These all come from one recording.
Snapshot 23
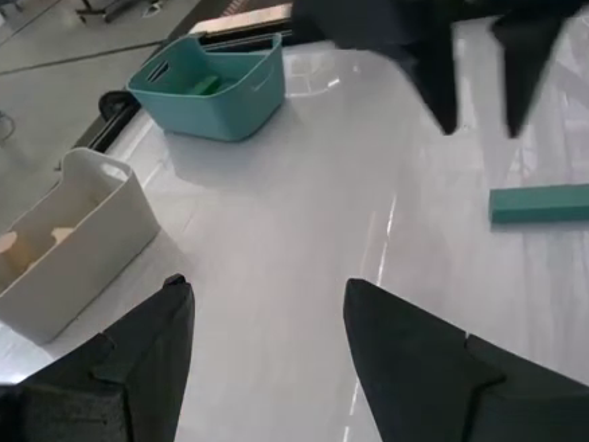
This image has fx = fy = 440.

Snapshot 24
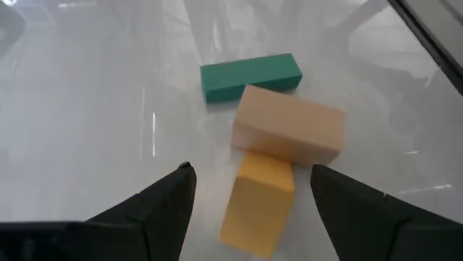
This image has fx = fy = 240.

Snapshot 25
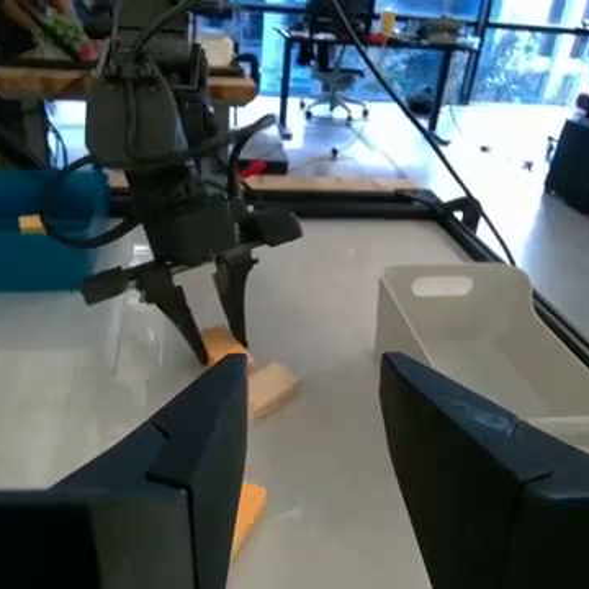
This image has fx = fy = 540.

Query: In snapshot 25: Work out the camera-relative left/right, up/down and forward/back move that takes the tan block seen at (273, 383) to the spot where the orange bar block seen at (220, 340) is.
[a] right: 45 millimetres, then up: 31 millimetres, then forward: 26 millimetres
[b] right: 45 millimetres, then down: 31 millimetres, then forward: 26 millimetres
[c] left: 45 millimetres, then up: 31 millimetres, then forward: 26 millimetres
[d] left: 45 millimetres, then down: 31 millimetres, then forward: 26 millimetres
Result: c
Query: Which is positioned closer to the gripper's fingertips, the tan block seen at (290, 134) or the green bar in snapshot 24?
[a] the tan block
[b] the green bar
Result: a
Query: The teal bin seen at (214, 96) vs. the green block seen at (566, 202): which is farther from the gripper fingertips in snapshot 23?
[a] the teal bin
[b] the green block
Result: a
